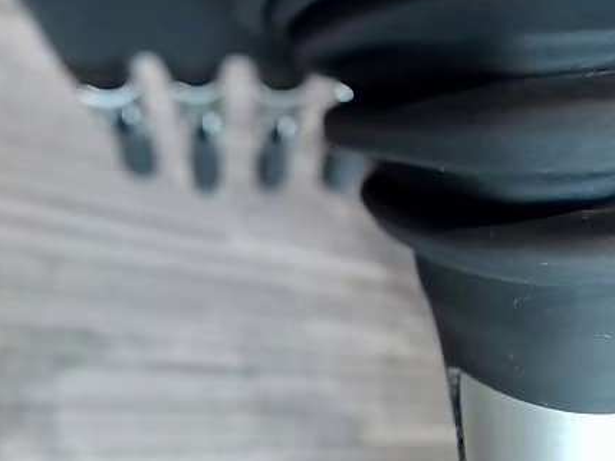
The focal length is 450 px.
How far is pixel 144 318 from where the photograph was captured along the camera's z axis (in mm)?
425

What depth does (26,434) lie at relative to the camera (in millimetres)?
324

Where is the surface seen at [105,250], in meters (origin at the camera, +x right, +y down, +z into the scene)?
(-0.203, 0.020, 0.435)

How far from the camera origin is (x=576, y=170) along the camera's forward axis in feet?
0.229

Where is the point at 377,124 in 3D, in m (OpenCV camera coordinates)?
(0.012, -0.019, 0.084)

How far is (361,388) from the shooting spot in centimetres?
53.7

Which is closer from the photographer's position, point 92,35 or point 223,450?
point 92,35

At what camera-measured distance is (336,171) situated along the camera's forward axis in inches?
5.69

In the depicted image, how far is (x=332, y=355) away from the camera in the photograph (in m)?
0.536

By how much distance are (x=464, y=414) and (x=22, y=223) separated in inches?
16.64

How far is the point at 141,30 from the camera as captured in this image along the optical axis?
9.8 cm

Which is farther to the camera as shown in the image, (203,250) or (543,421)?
(203,250)

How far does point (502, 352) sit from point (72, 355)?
14.86 inches

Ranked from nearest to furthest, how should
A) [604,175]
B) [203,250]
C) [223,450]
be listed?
[604,175] → [223,450] → [203,250]

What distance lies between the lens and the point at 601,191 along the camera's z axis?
7.6 centimetres

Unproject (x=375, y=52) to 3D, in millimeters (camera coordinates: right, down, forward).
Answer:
(11, -29, 78)

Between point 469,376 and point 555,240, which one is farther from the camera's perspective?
point 469,376

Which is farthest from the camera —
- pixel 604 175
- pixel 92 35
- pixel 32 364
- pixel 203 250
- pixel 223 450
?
pixel 203 250

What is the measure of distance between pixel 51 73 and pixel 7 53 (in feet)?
0.149

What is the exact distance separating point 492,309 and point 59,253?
416mm

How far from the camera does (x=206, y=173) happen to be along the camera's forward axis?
16.6 cm

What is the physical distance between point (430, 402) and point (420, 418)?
0.101 ft

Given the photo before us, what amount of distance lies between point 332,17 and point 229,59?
0.039m
